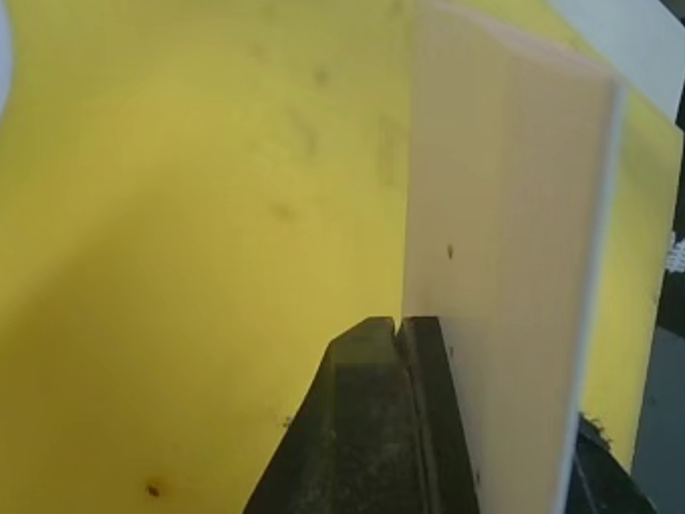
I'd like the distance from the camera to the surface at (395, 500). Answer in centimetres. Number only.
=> 6
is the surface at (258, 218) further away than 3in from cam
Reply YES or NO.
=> YES
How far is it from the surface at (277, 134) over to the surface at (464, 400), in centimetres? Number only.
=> 16
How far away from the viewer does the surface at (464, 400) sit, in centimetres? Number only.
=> 7
